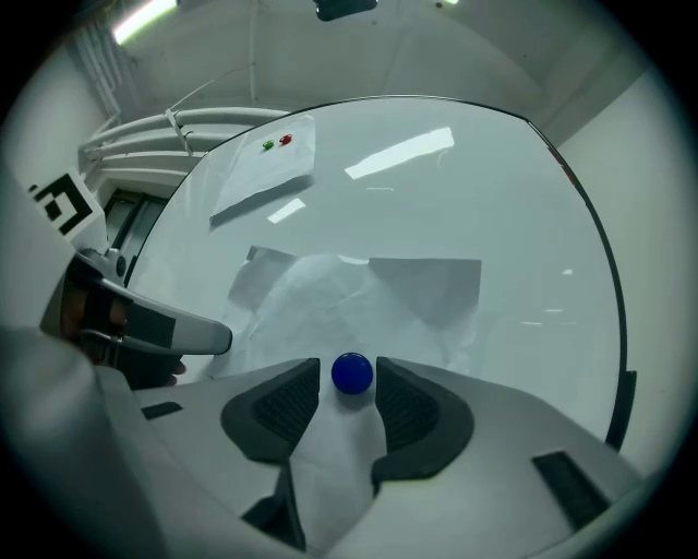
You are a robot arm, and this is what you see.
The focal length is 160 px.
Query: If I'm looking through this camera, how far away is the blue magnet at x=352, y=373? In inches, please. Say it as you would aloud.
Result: Four inches
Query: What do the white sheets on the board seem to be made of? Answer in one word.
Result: Paper
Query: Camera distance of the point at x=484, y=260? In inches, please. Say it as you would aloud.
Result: Five inches
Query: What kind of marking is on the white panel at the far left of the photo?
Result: A black-and-white square marker pattern
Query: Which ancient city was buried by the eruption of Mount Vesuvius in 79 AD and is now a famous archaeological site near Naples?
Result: Pompeii
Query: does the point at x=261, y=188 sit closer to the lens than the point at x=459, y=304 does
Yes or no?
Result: No
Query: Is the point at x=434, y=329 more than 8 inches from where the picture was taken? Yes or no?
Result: No
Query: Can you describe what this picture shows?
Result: A fisheye view shows a gripper's jaws around a round blue magnet at a whiteboard with sheets of white paper on it, while part of another handheld device is visible on the left.
